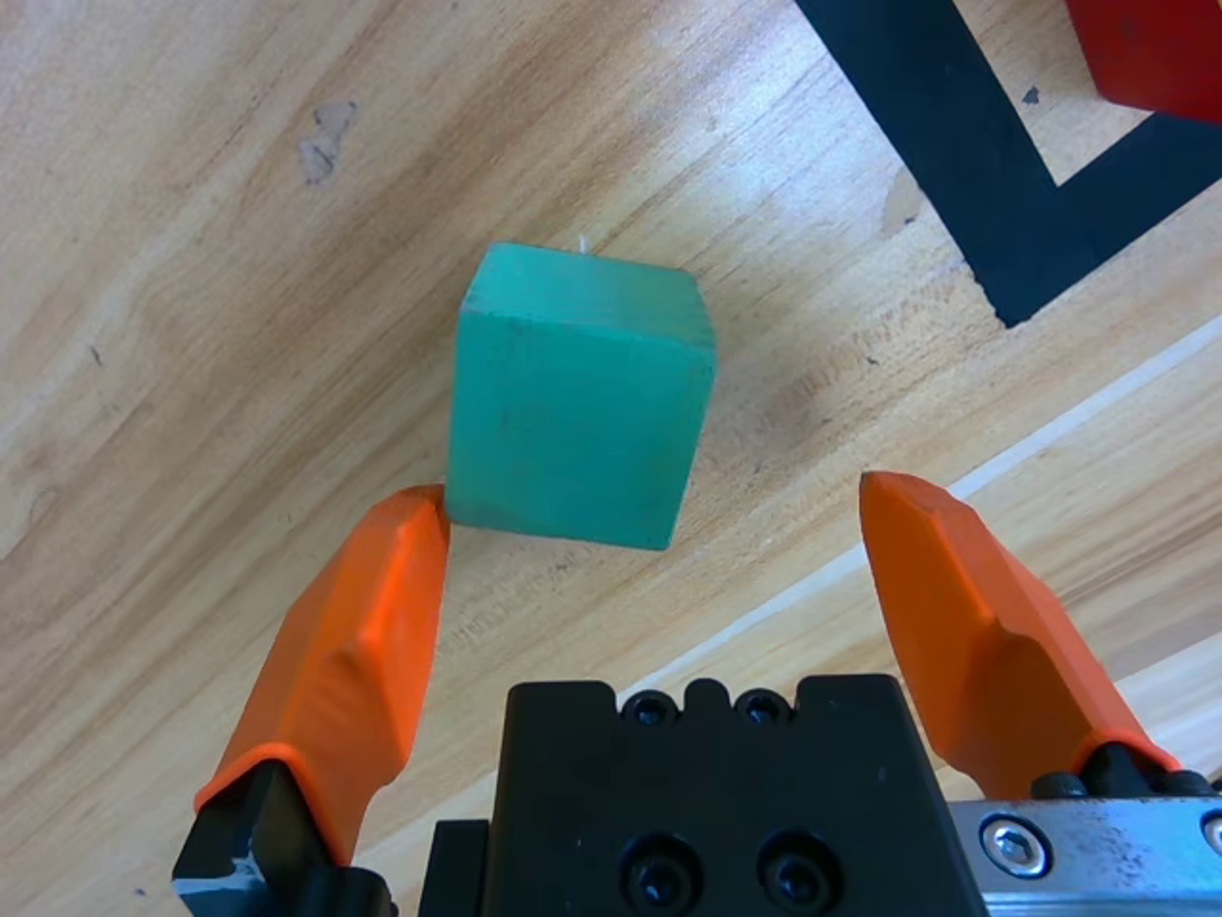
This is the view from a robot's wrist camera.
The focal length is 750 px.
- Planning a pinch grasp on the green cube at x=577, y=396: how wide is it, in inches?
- 1.6 inches.
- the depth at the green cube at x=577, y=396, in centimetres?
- 11.9 centimetres.
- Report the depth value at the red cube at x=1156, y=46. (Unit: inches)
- 4.5 inches.
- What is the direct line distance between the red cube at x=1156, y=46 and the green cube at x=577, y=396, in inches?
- 4.1 inches.
